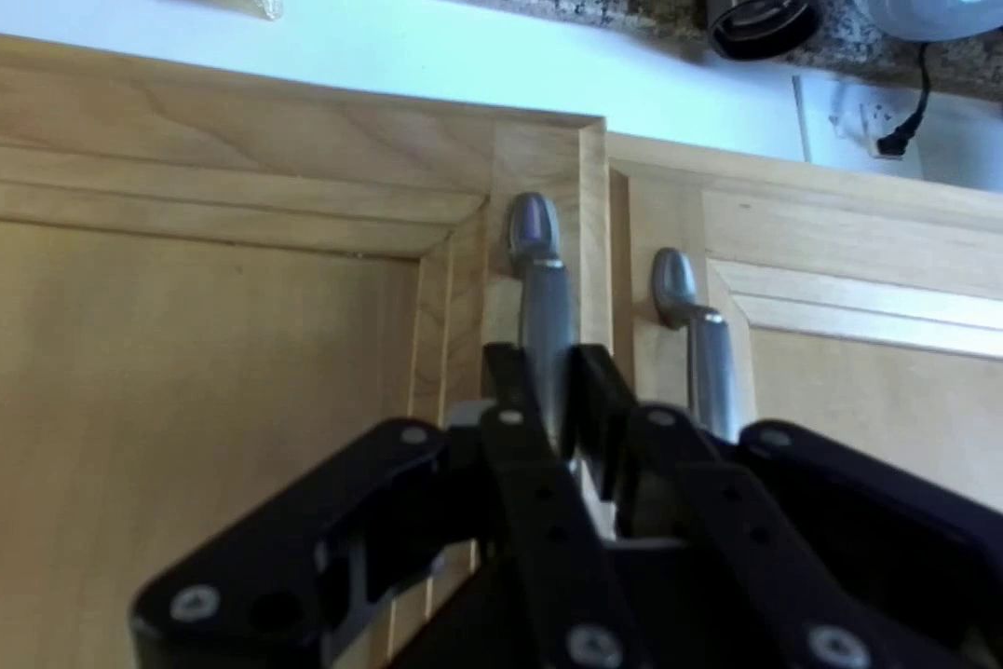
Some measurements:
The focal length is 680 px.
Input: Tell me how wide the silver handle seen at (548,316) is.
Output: 1.4 centimeters
